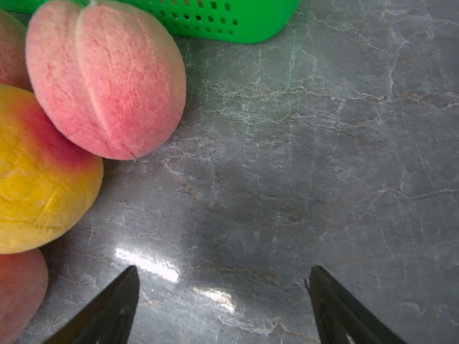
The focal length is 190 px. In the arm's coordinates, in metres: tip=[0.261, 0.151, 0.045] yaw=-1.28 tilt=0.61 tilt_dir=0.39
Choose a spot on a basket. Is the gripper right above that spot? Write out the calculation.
Basket: at (231, 20)
Where the gripper would land: (225, 255)
Gap right in the picture: about 0.003 m
Gap up in the picture: about 0.134 m
Picture right, in the arm's axes = (cos(yaw), sin(yaw)) = (cos(-1.28), sin(-1.28)) = (0.287, -0.958)
Picture up, in the arm's axes = (-sin(yaw), cos(yaw)) = (0.958, 0.287)
Move = gap right * picture right + gap up * picture up = 0.003 * (0.287, -0.958) + 0.134 * (0.958, 0.287) = (0.129, 0.036) m
New position = tip + move = (0.261, 0.151) + (0.129, 0.036) = (0.390, 0.187) m
Distance to move = sqrt(0.129^2 + 0.036^2) = 0.134 m
Lined up (within 0.02 m)? 0.134 >= 0.02, so no
